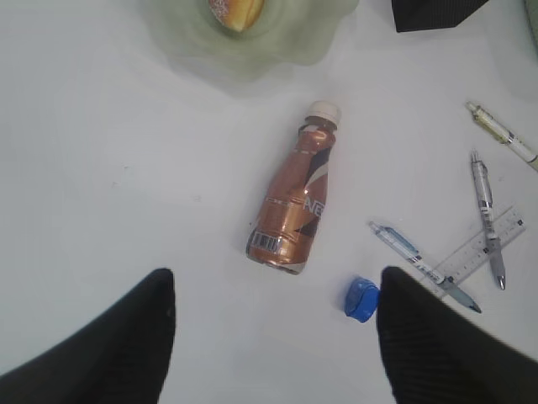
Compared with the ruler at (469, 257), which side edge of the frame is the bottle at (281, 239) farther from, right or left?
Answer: Right
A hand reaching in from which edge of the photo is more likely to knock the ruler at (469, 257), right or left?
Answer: Right
